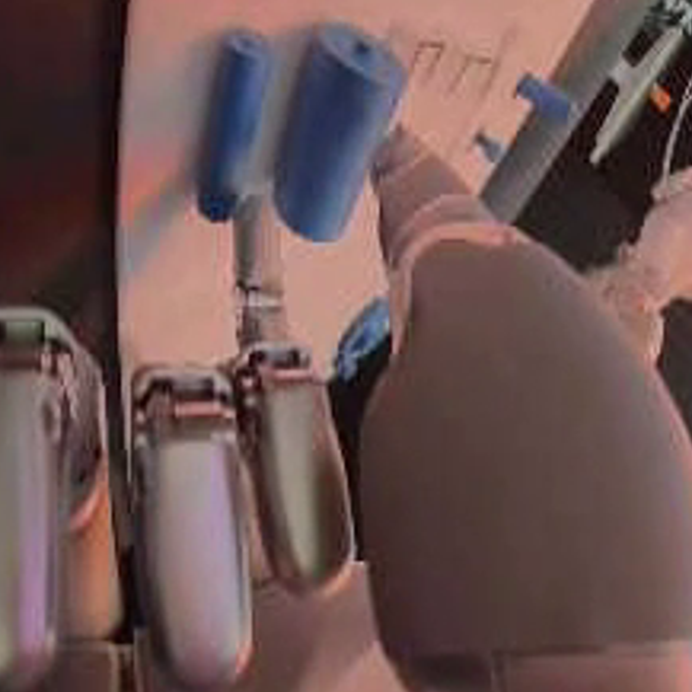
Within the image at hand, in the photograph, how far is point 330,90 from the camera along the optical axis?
4.85 inches

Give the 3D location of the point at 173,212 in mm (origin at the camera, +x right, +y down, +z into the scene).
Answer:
(-58, -36, 135)

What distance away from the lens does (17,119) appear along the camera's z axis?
0.078 meters

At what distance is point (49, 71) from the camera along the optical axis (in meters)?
0.077

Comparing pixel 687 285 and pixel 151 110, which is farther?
pixel 687 285

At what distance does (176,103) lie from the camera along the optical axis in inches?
4.25

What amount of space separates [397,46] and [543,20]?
16.9 cm

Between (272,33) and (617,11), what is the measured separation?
1.553 feet

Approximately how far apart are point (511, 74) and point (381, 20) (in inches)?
6.49

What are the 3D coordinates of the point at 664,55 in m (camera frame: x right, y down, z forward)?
(1.195, -0.856, 1.187)

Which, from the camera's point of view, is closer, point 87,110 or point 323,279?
point 87,110

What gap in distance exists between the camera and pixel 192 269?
0.535 ft

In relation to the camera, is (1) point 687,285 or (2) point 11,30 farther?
(1) point 687,285

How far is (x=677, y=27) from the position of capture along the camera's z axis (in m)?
1.090

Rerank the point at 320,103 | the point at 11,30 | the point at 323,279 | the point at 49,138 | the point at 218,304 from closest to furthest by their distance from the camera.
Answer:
the point at 11,30 → the point at 49,138 → the point at 320,103 → the point at 218,304 → the point at 323,279

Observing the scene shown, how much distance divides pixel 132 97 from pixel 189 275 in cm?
7.4

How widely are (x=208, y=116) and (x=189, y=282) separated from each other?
2.47 inches

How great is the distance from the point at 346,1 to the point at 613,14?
17.32 inches

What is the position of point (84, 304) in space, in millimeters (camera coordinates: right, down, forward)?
(-91, -11, 133)

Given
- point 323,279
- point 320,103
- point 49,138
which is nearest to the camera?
point 49,138

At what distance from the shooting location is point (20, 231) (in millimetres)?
97

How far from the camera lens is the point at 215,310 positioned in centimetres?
19.4

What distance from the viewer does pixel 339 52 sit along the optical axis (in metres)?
0.118
